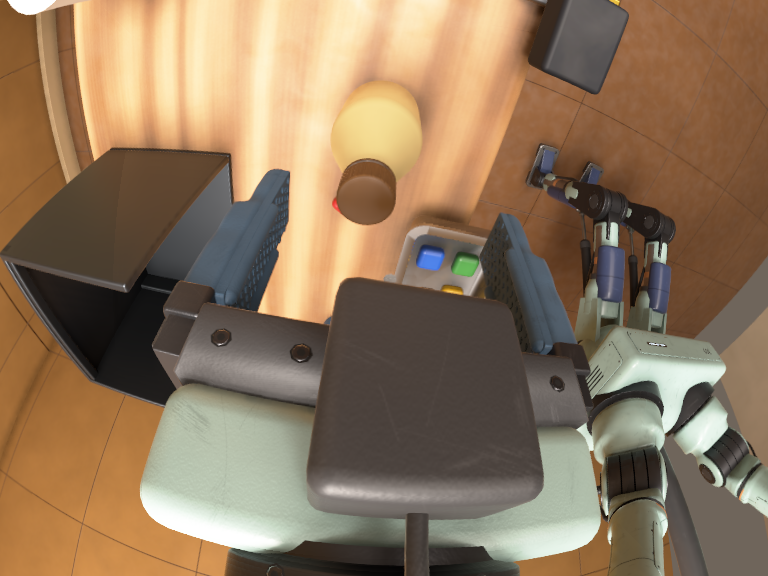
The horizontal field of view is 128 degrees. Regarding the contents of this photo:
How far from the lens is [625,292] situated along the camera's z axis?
56.08 inches

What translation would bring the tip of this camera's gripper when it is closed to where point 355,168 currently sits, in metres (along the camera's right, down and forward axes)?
(-0.016, -0.017, -0.013)

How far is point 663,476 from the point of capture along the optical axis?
12.94 inches

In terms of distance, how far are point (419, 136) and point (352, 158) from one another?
0.052 metres

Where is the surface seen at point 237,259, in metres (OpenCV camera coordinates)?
(-0.044, -0.009, 0.098)

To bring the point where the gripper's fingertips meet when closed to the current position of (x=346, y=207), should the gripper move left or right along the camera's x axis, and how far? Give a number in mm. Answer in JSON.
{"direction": "left", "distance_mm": 20}

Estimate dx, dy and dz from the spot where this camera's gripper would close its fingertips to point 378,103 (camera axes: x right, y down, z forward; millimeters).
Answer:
(-7, -68, 17)

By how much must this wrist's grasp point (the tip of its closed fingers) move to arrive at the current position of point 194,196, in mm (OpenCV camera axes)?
(-137, -30, 56)

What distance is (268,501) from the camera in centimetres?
4.7

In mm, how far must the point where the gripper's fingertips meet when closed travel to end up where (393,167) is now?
25

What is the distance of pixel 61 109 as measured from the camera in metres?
0.803

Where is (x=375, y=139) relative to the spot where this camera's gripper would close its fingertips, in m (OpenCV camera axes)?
(-0.008, -0.039, 0.003)

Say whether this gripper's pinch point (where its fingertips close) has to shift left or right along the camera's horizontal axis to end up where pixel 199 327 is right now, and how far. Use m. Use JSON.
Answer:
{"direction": "left", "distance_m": 0.044}

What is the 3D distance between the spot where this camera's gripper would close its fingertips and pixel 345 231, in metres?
0.167

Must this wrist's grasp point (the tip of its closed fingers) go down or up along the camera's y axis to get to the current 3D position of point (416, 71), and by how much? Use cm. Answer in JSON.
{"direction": "up", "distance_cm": 11.9}

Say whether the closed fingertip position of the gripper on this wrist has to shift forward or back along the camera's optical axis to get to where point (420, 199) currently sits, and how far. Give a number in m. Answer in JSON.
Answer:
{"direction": "forward", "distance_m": 0.133}

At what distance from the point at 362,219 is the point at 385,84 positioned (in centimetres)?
11.8

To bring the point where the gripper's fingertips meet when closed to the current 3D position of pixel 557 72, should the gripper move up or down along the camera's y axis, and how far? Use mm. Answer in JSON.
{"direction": "up", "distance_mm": 86}

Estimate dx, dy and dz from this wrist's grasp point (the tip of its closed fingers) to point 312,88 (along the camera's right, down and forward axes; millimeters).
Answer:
(-56, -113, 66)

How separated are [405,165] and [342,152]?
1.32 inches
